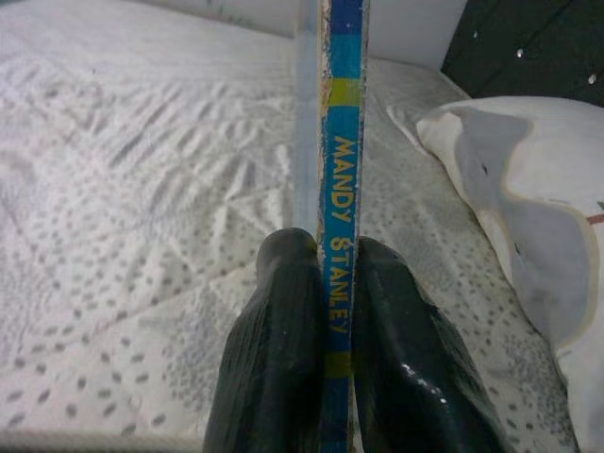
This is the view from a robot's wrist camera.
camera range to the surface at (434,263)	47 cm.
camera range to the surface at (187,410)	26 cm.
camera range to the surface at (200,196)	46 cm.
